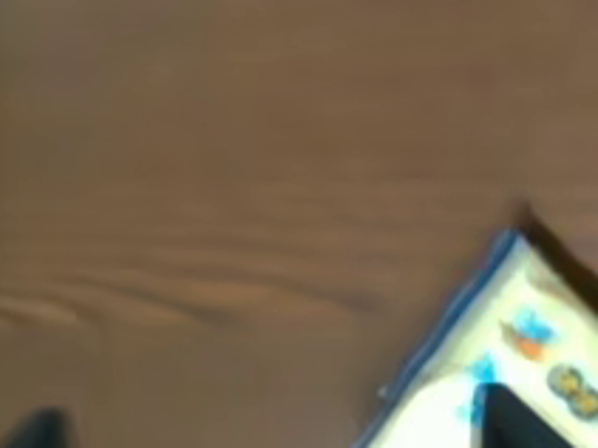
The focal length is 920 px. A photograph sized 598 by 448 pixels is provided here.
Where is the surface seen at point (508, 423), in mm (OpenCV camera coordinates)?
(19, 18, 89)

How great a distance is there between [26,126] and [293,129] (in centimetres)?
18.5

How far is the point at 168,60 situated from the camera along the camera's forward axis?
0.472 meters

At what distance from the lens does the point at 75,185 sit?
501 mm

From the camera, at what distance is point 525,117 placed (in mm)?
369

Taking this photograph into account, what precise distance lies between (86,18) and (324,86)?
0.167 metres

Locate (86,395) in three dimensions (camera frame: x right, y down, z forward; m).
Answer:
(-0.112, 0.089, 0.486)

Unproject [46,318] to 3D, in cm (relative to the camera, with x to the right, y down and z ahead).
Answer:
(-13.9, 5.1, 50.6)

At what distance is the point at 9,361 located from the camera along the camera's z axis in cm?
51.8

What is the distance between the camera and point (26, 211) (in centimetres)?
52.1

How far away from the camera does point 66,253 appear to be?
50.1cm

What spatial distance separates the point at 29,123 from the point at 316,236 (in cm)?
20.7

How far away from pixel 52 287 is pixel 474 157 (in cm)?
25.0

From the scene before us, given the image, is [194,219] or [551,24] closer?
[551,24]

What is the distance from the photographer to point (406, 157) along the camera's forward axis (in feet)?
1.299

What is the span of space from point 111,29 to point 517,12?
0.749ft

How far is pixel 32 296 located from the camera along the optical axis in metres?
0.513

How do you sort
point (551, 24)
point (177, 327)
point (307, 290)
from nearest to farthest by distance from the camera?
point (551, 24) → point (307, 290) → point (177, 327)

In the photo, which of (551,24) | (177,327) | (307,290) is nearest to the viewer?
(551,24)

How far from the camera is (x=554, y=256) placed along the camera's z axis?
36.0 centimetres
